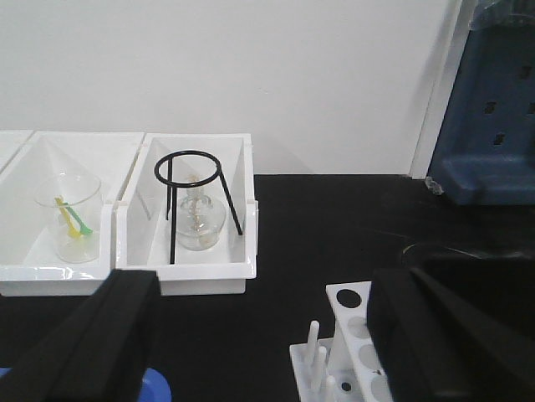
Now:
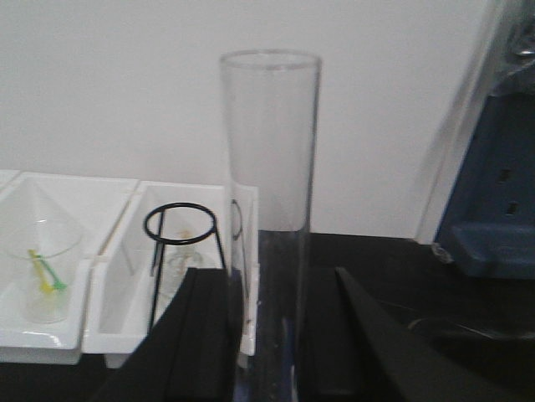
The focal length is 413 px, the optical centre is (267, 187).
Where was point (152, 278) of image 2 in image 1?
[168, 220]
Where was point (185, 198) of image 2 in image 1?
[188, 147]
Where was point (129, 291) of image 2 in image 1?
[148, 233]
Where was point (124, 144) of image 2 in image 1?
[129, 100]
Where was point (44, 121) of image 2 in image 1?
[52, 82]
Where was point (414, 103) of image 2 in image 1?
[402, 42]
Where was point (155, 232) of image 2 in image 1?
[165, 177]
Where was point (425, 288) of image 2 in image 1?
[417, 217]
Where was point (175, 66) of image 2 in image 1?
[170, 20]
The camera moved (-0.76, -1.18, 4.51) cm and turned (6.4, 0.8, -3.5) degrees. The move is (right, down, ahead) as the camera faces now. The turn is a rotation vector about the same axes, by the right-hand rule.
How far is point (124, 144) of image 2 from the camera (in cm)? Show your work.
Same point in image 1: (129, 100)
Lens distortion: small
Without the rotation = (129, 100) rotated by (-6.4, -0.8, 3.5) degrees = (129, 139)
Shift in x = 129 − 124 = 5 px, too small to triangulate
Depth ≈ 61.7 cm
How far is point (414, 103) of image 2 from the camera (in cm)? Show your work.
Same point in image 1: (402, 42)
Lens distortion: small
Without the rotation = (402, 42) rotated by (-6.4, -0.8, 3.5) degrees = (399, 100)
Shift in x = 399 − 414 = -15 px
Pixels from centre = 399 − 267 = 132 px
Depth = (focal length × move right − pixels from centre × move ahead) / shift = (413 × (-0.76) − 132 × 4.51) / (-15) = (-313.88 − 595.32) / (-15) = -909.2 / (-15) = 60.6 cm
